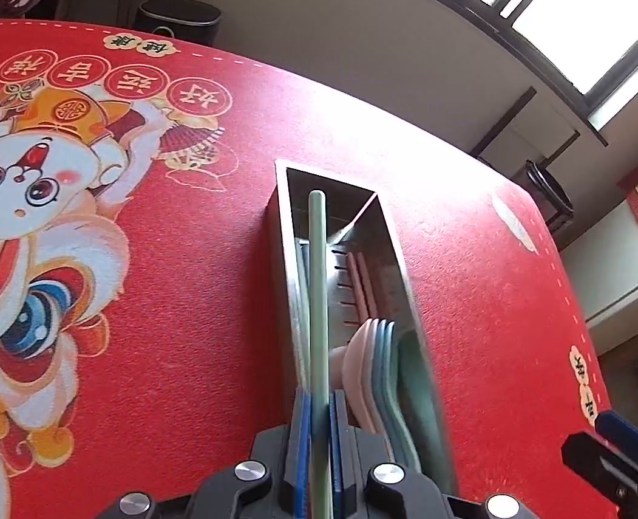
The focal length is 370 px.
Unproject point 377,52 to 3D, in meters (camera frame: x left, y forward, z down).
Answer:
(-0.189, 1.092, -0.688)

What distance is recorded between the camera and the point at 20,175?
0.212 meters

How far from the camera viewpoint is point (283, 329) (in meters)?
0.225

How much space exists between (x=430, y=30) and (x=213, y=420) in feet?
4.134

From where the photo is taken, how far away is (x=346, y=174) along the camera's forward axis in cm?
38.0

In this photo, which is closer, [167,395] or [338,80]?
[167,395]

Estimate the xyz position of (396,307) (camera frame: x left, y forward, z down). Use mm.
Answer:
(-55, 261, 34)

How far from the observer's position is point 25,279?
0.177 metres

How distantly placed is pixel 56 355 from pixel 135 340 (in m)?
0.049

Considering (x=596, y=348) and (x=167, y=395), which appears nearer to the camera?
(x=167, y=395)

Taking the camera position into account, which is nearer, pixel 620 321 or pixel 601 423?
pixel 601 423

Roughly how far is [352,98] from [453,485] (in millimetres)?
491

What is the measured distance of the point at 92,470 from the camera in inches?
5.49

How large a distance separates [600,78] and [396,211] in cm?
167.0

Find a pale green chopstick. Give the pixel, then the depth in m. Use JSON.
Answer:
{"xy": [318, 288], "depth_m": 0.141}

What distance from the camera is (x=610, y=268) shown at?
136.9 cm

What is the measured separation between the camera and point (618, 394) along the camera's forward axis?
1930 millimetres

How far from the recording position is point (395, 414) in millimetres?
203
